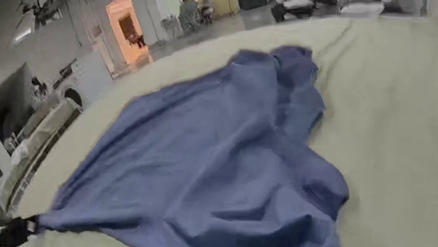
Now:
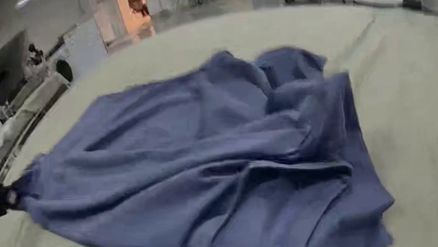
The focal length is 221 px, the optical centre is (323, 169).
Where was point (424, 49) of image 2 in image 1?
[389, 38]
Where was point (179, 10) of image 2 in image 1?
[175, 38]
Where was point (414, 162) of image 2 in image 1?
[372, 91]
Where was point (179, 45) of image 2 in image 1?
[196, 58]
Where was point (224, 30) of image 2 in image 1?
[232, 44]
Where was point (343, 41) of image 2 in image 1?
[327, 41]
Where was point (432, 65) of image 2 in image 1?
[393, 46]
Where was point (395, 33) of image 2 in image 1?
[368, 31]
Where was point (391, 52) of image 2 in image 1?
[363, 43]
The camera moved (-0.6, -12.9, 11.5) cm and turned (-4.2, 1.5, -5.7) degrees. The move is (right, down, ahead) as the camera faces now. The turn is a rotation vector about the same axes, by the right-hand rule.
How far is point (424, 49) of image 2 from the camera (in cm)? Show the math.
Same point in image 1: (389, 38)
Lens distortion: too large to triangulate
Depth ≈ 39.9 cm
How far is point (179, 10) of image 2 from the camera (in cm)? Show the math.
Same point in image 1: (175, 38)
Lens distortion: too large to triangulate
Depth ≈ 435.5 cm
